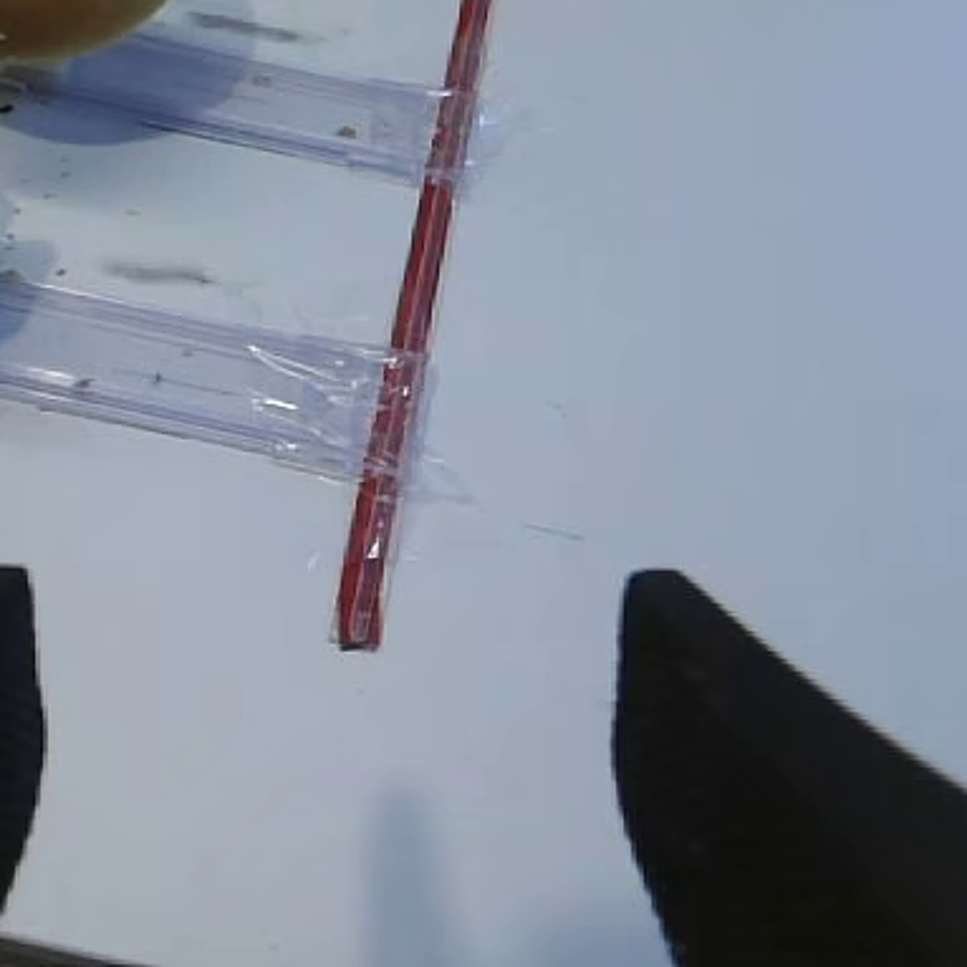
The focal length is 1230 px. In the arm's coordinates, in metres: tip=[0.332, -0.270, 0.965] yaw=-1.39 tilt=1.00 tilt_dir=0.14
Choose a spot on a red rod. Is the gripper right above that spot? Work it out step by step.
Red rod: at (359, 612)
Where the gripper would land: (270, 953)
Offset right in the picture ≈ 0.020 m
Offset up in the picture ≈ 0.075 m
Picture right, in the arm's axes = (cos(yaw), sin(yaw)) = (cos(-1.39), sin(-1.39)) = (0.180, -0.984)
Picture up, in the arm's axes = (-sin(yaw), cos(yaw)) = (0.984, 0.180)
Move = offset right × picture right + offset up × picture up = 0.020 × (0.180, -0.984) + 0.075 × (0.984, 0.180) = (0.077, -0.006) m
Goal = tip + move = (0.332, -0.270) + (0.077, -0.006) = (0.409, -0.276) m
Distance to move = √(0.077² + (-0.006)²) = 0.077 m
Lined up (within 0.02 m)? 0.077 ≥ 0.02, so no
